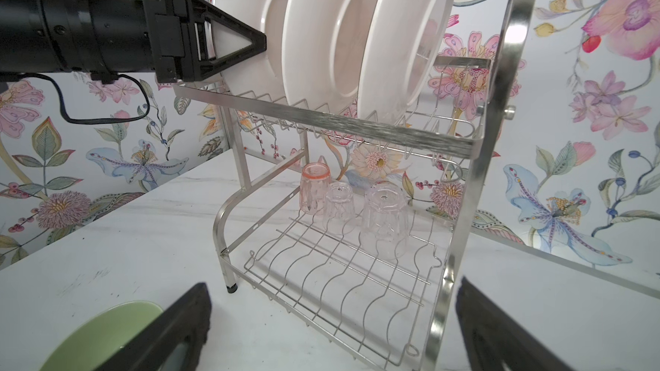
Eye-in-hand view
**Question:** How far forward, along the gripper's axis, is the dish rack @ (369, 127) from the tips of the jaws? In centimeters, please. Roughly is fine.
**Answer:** 9

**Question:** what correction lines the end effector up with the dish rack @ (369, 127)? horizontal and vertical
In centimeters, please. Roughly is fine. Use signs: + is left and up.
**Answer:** (-3, 3)

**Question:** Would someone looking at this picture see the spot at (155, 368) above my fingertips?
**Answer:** no

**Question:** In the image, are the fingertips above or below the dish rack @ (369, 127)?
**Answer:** below

